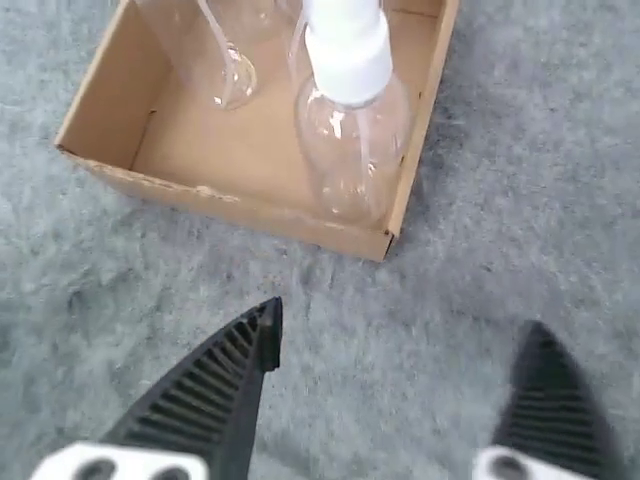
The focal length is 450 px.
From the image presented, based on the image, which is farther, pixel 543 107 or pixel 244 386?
pixel 543 107

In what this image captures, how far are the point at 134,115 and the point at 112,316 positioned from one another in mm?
126

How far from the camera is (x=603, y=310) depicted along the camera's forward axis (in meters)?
0.25

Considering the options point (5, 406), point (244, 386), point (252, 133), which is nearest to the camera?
point (244, 386)

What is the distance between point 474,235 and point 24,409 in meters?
0.27

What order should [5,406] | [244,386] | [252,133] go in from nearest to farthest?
[244,386], [5,406], [252,133]

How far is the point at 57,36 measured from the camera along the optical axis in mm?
342

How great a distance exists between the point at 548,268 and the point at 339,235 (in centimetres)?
12.7

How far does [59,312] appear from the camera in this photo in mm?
261

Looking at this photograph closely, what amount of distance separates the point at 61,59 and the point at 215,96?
0.13 metres

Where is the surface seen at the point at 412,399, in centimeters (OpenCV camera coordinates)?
(4.5, 8.6, 24.5)

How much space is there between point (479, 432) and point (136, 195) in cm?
23.8

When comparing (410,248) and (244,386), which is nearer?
(244,386)

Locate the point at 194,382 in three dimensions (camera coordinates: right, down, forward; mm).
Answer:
(-29, 31, 99)

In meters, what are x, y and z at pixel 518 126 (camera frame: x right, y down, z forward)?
(0.120, -0.072, 0.287)

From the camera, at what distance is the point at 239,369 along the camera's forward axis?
0.341 ft

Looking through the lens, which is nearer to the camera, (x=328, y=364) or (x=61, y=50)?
(x=328, y=364)

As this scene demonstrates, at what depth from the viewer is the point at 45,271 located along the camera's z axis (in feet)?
0.89

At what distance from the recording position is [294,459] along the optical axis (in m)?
0.24

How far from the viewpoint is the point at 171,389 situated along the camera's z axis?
0.315 feet

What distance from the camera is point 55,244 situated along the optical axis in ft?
0.91

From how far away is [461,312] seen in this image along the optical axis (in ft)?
0.84

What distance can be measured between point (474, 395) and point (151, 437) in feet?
0.66
